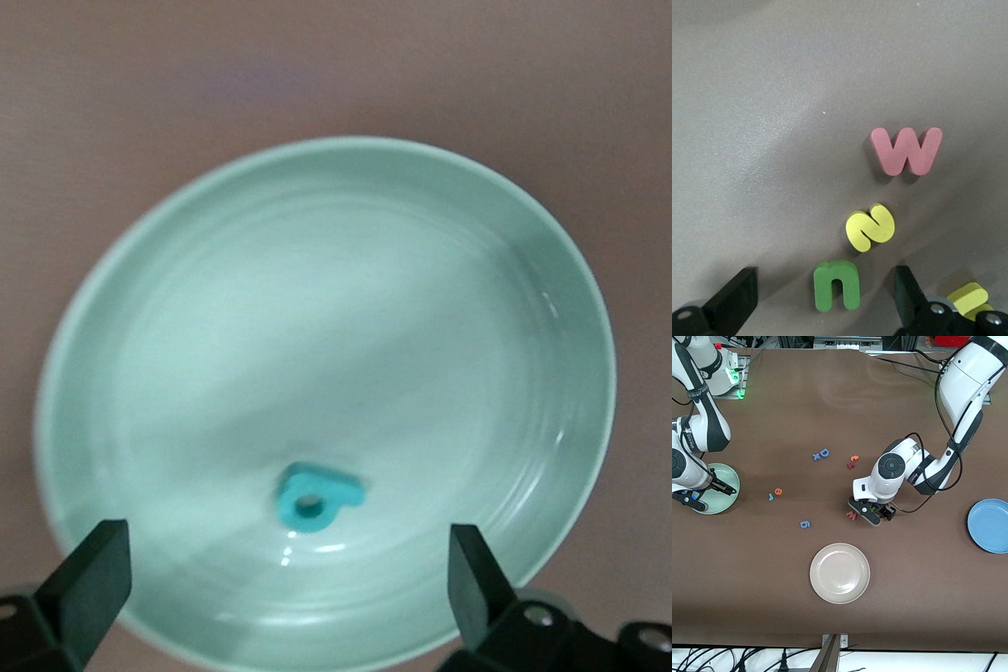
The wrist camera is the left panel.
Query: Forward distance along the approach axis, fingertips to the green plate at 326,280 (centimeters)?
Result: About 3.1 cm
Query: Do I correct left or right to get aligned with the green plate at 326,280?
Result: Right
